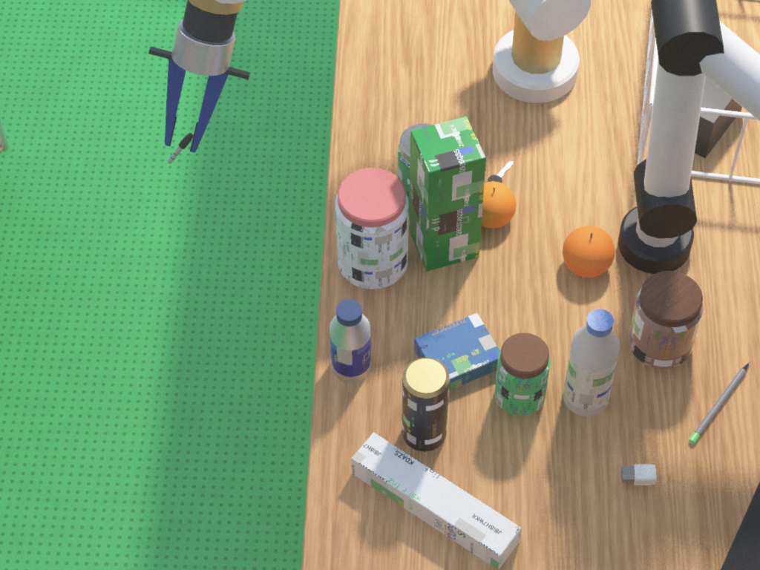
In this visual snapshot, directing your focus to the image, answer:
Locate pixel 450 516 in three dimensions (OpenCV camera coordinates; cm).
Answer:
(7.9, 26.1, 186.7)

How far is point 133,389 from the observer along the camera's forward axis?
9.337 feet

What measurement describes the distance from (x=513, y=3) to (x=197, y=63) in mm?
436

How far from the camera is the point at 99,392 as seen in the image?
2.843 metres

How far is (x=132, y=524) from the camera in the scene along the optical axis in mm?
2701

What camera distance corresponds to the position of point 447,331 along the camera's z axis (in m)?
2.018

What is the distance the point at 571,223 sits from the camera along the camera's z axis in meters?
2.143

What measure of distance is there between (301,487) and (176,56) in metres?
0.965

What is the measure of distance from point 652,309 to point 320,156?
51.11 inches

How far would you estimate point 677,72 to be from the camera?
5.868 ft

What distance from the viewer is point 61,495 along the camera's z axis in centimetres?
273.2

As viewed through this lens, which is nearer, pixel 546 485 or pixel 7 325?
pixel 546 485

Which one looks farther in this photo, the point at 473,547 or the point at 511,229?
the point at 511,229

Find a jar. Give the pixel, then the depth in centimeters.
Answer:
(372, 228), 198.0 centimeters

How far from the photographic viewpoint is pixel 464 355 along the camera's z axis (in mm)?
1998

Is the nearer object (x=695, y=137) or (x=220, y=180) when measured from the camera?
(x=695, y=137)

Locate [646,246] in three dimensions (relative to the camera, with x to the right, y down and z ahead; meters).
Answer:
(0.336, -0.048, 2.078)

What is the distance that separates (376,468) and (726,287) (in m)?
0.521
